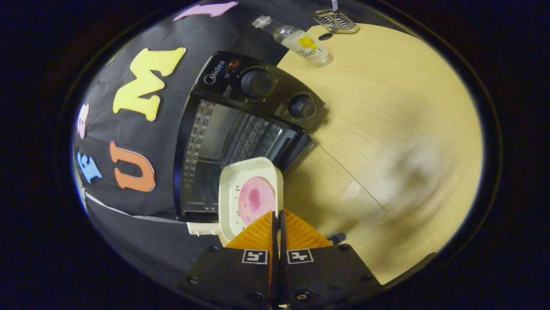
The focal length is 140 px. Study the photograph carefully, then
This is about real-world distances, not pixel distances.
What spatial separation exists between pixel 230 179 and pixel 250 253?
176 mm

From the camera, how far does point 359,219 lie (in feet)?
0.488

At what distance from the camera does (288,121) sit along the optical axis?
180mm

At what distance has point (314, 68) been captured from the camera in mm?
240

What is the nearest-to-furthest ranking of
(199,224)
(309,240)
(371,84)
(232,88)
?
(309,240), (232,88), (371,84), (199,224)

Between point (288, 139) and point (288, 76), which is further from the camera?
point (288, 139)

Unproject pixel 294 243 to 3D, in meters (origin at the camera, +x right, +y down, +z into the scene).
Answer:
(0.014, 0.070, 0.080)

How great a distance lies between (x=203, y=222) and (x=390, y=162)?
0.383 metres

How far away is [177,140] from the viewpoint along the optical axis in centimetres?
12.8

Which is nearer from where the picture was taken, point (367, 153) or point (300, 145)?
point (367, 153)

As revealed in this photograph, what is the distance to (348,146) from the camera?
178 mm

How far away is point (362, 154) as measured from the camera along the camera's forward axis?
0.161 m

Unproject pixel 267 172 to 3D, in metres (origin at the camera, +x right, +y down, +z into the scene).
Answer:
(-0.010, 0.020, 0.169)

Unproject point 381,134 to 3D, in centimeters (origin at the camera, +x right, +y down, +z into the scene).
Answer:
(14.2, -3.7, 13.9)

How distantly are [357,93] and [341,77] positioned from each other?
0.188 feet

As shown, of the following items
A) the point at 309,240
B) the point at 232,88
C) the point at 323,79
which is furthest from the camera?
the point at 323,79

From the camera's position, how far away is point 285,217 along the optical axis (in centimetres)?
12.0

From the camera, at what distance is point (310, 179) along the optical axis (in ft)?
0.744

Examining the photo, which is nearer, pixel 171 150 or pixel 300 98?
pixel 300 98

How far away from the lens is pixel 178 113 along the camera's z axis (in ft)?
1.249

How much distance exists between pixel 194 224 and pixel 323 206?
518mm

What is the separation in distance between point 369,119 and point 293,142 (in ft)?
0.420

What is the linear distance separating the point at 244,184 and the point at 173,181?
11.5 centimetres
